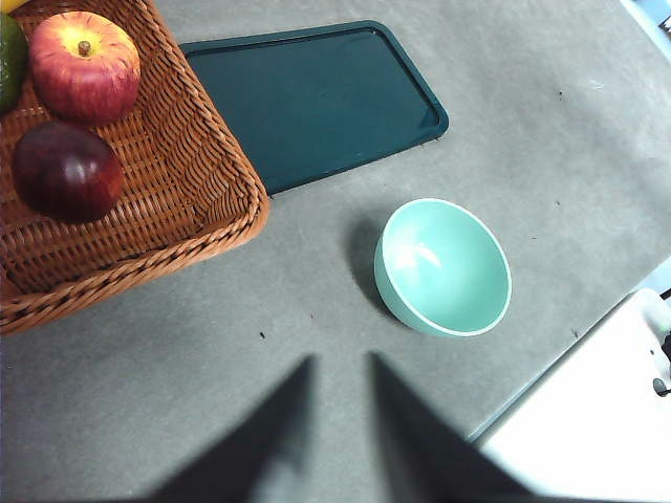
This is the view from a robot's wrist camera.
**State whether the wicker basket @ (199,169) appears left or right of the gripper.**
Left.

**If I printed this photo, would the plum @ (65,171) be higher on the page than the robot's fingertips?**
Yes.

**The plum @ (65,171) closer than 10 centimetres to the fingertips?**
No.

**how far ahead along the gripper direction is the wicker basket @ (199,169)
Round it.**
25 centimetres.

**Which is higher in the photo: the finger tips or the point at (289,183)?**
The point at (289,183).

